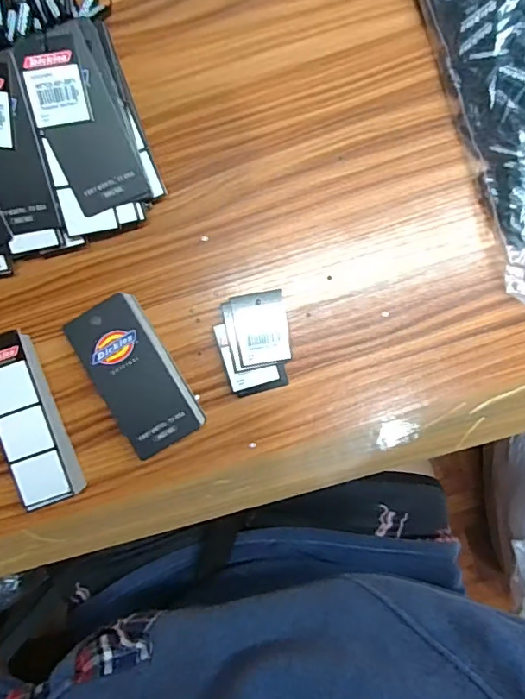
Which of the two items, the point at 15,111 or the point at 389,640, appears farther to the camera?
the point at 15,111

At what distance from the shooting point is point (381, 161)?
0.345 metres

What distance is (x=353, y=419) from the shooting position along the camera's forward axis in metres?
0.353

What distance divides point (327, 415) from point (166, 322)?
136 mm

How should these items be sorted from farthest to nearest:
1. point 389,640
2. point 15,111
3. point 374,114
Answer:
point 374,114
point 15,111
point 389,640

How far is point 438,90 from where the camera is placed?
34.0cm

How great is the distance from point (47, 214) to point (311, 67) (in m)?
0.211

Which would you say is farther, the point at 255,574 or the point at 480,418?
the point at 255,574

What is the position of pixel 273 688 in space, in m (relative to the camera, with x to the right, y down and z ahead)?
(0.005, 0.151, 0.217)

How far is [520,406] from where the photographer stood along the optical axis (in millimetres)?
347

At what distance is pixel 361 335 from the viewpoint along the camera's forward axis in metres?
0.350

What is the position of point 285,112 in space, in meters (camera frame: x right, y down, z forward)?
(0.016, -0.170, 0.349)

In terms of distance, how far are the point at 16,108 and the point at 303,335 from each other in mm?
239

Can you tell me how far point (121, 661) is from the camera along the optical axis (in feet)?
0.797

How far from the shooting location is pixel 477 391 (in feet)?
1.140

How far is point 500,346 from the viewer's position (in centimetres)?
34.5

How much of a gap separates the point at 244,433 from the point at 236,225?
0.498ft

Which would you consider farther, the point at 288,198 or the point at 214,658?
the point at 288,198

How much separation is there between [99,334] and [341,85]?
24.4cm

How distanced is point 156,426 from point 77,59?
242mm

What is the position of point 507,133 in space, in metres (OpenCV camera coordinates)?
(0.162, -0.143, 0.322)

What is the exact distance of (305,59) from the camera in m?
0.346

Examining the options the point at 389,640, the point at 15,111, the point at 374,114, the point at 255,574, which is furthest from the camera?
the point at 255,574
